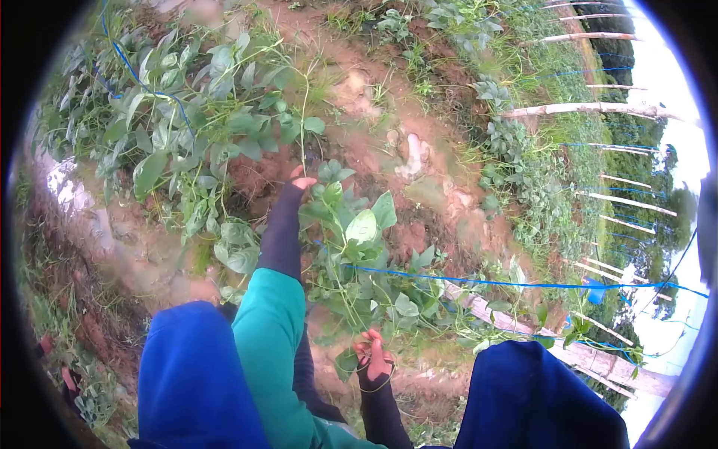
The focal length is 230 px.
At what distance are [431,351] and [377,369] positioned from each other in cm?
120.5

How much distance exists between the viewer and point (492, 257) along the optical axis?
4.976 feet

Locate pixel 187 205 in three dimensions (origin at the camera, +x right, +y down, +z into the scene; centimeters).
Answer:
(-31.9, -4.3, 32.2)

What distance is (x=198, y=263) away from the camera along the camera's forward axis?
28.65 inches

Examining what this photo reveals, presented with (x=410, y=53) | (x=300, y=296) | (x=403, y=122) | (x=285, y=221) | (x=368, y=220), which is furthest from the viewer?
(x=403, y=122)

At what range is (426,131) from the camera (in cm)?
107.4

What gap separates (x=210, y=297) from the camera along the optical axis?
2.581 feet

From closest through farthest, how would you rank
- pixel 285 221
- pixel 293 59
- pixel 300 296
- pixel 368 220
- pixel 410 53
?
pixel 300 296
pixel 285 221
pixel 368 220
pixel 293 59
pixel 410 53

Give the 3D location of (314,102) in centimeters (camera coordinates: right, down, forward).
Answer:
(-19.9, -50.1, 79.7)

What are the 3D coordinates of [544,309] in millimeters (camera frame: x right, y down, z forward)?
(369, 164, 343)

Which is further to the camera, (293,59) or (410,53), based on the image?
(410,53)

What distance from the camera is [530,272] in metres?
2.044

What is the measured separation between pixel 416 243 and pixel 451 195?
44.3 centimetres

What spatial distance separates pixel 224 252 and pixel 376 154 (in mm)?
745

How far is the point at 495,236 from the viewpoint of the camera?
59.29 inches

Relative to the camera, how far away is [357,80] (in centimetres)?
87.7

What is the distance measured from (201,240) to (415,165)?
1016 millimetres

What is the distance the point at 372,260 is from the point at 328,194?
0.209 meters

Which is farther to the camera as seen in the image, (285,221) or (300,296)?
(285,221)

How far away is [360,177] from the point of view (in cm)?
88.0

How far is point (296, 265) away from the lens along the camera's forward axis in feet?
1.333

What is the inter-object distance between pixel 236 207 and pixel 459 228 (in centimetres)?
120.6
